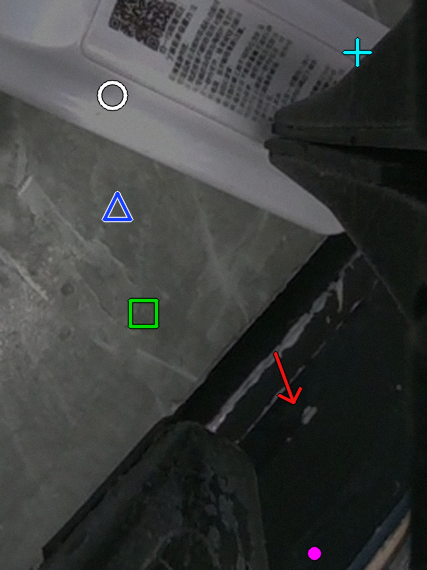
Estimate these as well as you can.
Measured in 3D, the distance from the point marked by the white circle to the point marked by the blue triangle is 0.033 metres.
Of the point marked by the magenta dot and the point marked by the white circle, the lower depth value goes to the point marked by the white circle.
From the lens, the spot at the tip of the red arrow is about 0.197 metres away.
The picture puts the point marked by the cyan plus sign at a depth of 0.151 metres.
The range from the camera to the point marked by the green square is 0.176 metres.
